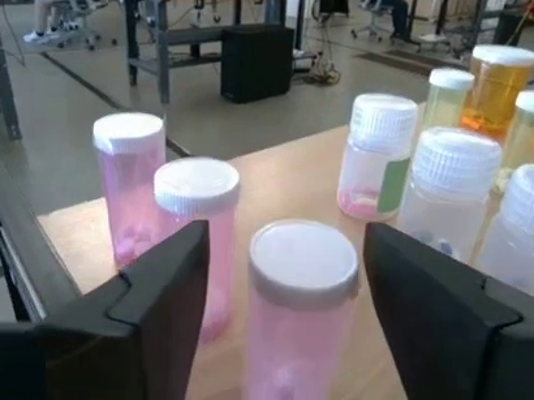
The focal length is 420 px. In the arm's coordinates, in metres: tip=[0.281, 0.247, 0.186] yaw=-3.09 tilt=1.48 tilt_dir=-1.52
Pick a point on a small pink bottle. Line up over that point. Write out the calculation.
Small pink bottle: pixel (301, 252)
Where the gripper would land: (295, 242)
Error right in the picture ≈ 0.001 m
Error up in the picture ≈ -0.008 m
Picture right, in the arm's axes = (cos(yaw), sin(yaw)) = (cos(-3.09), sin(-3.09)) = (-0.999, -0.052)
Picture up, in the arm's axes = (-sin(yaw), cos(yaw)) = (0.052, -0.999)
Move = error right * picture right + error up * picture up = 0.001 * (-0.999, -0.052) + (-0.008) * (0.052, -0.999) = (-0.001, 0.008) m
Goal = tip + move = (0.281, 0.247) + (-0.001, 0.008) = (0.280, 0.255) m
Length of the move = sqrt((-0.001)^2 + 0.008^2) = 0.008 m
Lined up already (within 0.02 m)? 0.008 < 0.02, so yes
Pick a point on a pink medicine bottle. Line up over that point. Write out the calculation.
Pink medicine bottle: pixel (197, 180)
Where the gripper would land: (295, 242)
Error right in the picture ≈ -0.029 m
Error up in the picture ≈ 0.026 m
Picture right, in the arm's axes = (cos(yaw), sin(yaw)) = (cos(-3.09), sin(-3.09)) = (-0.999, -0.052)
Picture up, in the arm's axes = (-sin(yaw), cos(yaw)) = (0.052, -0.999)
Move = error right * picture right + error up * picture up = -0.029 * (-0.999, -0.052) + 0.026 * (0.052, -0.999) = (0.030, -0.024) m
Goal = tip + move = (0.281, 0.247) + (0.030, -0.024) = (0.311, 0.223) m
Length of the move = sqrt(0.030^2 + (-0.024)^2) = 0.038 m
Lined up already (within 0.02 m)? 0.038 >= 0.02, so no
